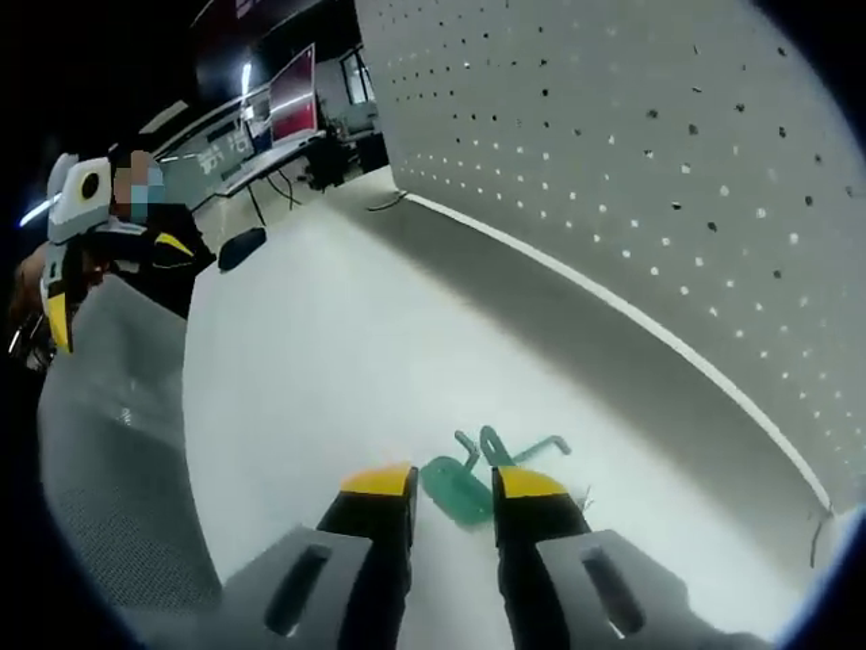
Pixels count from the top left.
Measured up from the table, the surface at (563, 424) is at 0 millimeters.
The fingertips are 27 millimeters off the table.
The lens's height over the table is 161 millimeters.
